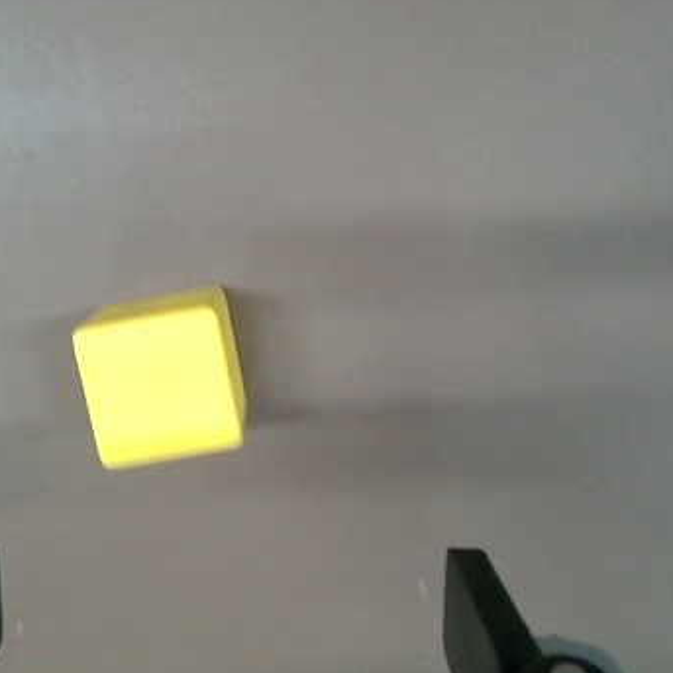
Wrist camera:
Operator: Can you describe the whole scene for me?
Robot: A single yellow cube with rounded edges sits on a plain grey surface, left of centre. Soft shadows stretch across the surface, and a dark piece that looks like part of a gripper shows at the bottom edge towards the right.
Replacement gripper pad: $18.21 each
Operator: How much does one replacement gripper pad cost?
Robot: $18.21
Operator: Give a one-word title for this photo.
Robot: Cube
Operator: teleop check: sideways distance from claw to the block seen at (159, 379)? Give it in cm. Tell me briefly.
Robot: Estimate: 2.8 cm left.
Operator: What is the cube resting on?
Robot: A plain grey surface
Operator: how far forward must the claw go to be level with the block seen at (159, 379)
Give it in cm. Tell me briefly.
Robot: Still 9.4 cm.
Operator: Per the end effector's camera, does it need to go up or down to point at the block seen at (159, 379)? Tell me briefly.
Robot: Up from the camera's view.
